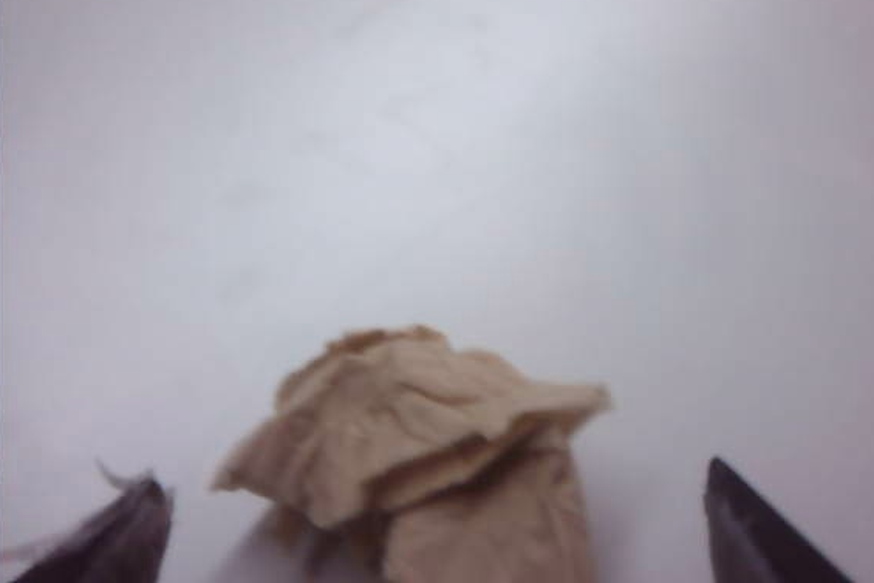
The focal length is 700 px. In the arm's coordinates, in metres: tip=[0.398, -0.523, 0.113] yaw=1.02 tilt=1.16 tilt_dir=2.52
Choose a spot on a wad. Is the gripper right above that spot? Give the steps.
Wad: pixel (426, 436)
Where the gripper would land: (413, 540)
Offset right in the picture ~ 0.000 m
Offset up in the picture ~ 0.015 m
Picture right, in the arm's axes = (cos(yaw), sin(yaw)) = (cos(1.02), sin(1.02)) = (0.523, 0.852)
Picture up, in the arm's axes = (-sin(yaw), cos(yaw)) = (-0.852, 0.523)
Move = offset right * picture right + offset up * picture up = 0.000 * (0.523, 0.852) + 0.015 * (-0.852, 0.523) = (-0.013, 0.008) m
Goal = tip + move = (0.398, -0.523) + (-0.013, 0.008) = (0.385, -0.515) m
Length of the move = sqrt((-0.013)**2 + 0.008**2) = 0.015 m
Lined up (within 0.02 m)? 0.015 < 0.02, so yes
